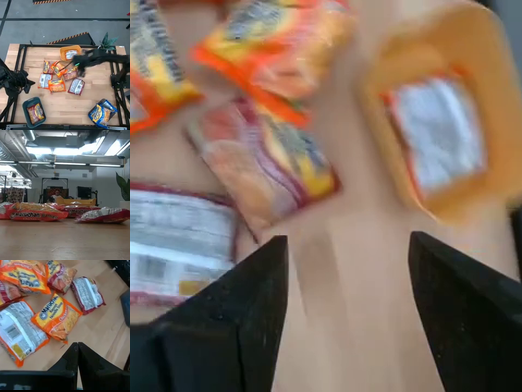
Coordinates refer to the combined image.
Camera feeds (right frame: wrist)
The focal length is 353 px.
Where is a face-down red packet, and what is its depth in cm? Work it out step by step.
Position in the image: (157, 239)
Endpoints: (150, 303), (160, 187)
Size in pixels = √((160 - 150)² + (303 - 187)²) = 116 px
True size ≈ 10.6 cm
Distance = focal length × true size / size in pixels = 353 × 10.6 / 116 = 32.3 cm
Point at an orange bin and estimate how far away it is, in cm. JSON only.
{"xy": [500, 75], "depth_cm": 36.6}
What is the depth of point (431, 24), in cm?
36.2
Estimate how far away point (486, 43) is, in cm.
36.3
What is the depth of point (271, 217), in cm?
34.1
